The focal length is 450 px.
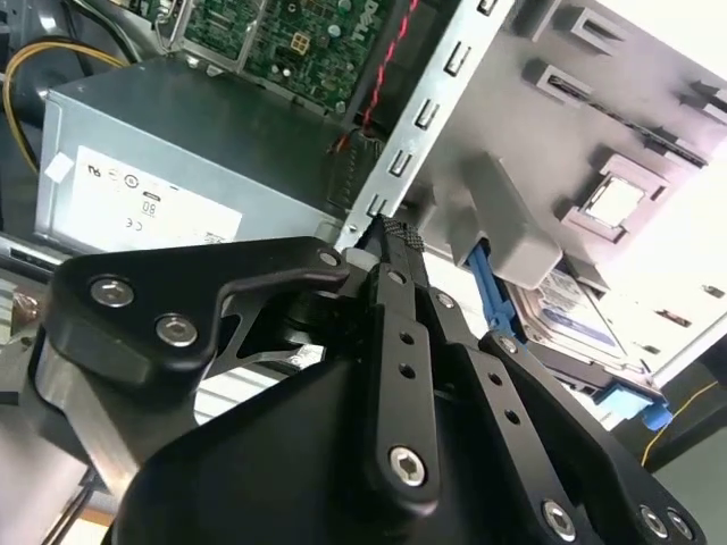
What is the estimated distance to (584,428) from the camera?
3.68 inches

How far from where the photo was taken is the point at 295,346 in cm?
10.8

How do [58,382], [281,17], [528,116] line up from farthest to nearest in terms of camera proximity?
[528,116] > [281,17] > [58,382]

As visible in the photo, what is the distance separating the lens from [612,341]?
0.299m

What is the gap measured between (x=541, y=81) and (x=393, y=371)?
28.3cm

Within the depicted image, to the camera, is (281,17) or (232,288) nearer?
(232,288)

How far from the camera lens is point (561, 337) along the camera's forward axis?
0.886ft

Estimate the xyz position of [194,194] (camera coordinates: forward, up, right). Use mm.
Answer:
(212, 36, -78)

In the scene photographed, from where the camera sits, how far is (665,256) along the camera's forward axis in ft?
1.303

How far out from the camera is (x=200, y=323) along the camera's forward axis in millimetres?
76

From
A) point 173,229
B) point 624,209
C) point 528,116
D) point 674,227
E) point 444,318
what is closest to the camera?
point 444,318

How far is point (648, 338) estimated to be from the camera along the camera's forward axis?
1.472 feet

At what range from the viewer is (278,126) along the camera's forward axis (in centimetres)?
27.7

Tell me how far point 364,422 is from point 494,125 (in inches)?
12.34

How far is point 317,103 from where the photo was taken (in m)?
0.324

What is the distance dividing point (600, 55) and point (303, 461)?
0.343 metres

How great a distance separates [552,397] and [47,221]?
0.239 metres

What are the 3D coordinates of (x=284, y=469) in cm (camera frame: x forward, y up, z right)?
(6.3, -2.8, -1.1)

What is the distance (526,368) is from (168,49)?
28.8cm

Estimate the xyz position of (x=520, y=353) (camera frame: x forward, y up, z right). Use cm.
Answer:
(11.5, -2.1, 4.1)

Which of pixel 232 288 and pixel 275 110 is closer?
pixel 232 288

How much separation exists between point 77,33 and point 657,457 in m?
2.210

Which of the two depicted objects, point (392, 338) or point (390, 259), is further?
point (390, 259)
